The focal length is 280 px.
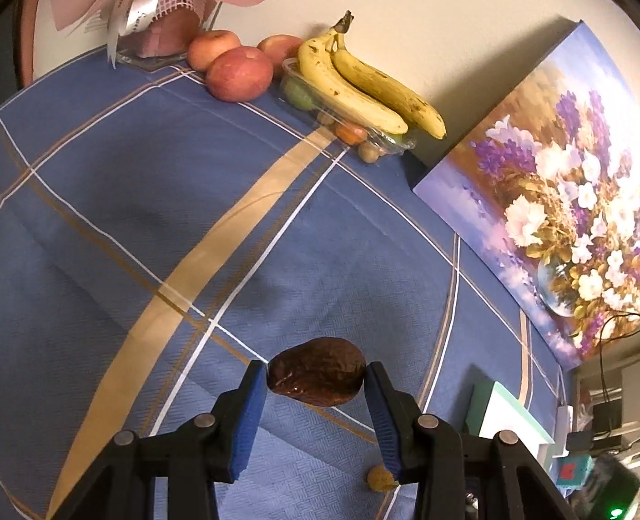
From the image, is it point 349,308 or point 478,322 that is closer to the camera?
point 349,308

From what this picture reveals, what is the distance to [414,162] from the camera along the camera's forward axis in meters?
0.41

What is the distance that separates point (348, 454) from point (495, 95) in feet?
1.53

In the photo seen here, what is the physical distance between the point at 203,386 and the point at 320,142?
0.28 m

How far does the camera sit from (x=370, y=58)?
31.7 cm

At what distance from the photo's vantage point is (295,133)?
30.2 centimetres

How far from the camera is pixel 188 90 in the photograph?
263 mm

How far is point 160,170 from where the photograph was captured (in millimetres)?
203

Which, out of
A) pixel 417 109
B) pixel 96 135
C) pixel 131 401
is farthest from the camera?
pixel 417 109

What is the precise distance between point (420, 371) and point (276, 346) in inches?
5.59

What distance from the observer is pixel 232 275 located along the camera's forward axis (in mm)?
195

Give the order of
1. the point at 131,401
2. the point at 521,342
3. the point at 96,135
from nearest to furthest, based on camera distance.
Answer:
the point at 131,401 → the point at 96,135 → the point at 521,342

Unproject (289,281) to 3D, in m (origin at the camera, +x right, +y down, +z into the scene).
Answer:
(-0.024, 0.017, 0.214)

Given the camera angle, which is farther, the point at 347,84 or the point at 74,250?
the point at 347,84

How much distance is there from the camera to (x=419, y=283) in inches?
11.07

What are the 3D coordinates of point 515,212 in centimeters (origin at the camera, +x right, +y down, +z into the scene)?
(27.2, -7.5, 31.8)

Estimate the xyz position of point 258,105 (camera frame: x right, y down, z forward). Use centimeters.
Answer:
(-7.2, -19.1, 29.9)

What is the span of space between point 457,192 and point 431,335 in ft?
0.66

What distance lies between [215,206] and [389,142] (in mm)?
218

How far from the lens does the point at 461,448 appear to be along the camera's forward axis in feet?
0.17

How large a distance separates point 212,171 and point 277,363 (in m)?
0.19

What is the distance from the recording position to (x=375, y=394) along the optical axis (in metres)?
0.09

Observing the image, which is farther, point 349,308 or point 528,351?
point 528,351
